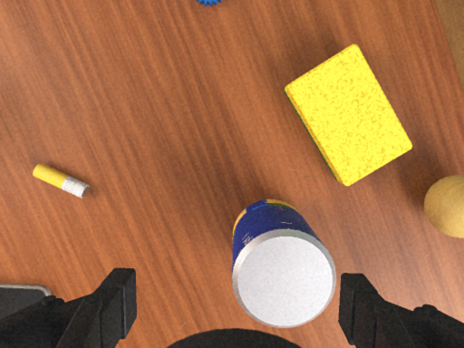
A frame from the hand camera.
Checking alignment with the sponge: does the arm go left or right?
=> right
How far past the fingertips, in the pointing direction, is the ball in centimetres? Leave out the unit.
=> 15.1
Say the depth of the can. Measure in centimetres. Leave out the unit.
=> 24.5
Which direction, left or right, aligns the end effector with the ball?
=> right
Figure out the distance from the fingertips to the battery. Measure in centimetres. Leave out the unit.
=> 24.7
